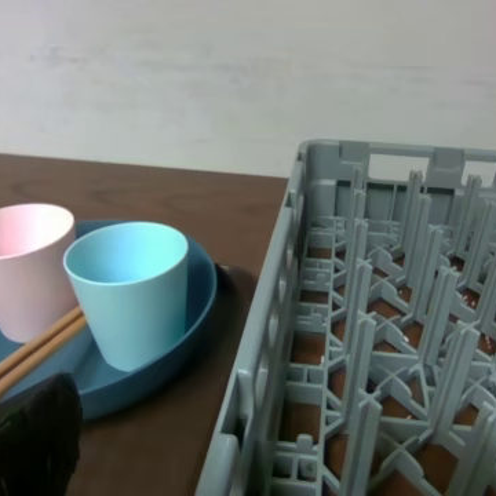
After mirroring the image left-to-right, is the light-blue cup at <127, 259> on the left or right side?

right

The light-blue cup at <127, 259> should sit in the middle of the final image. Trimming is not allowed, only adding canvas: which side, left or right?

left

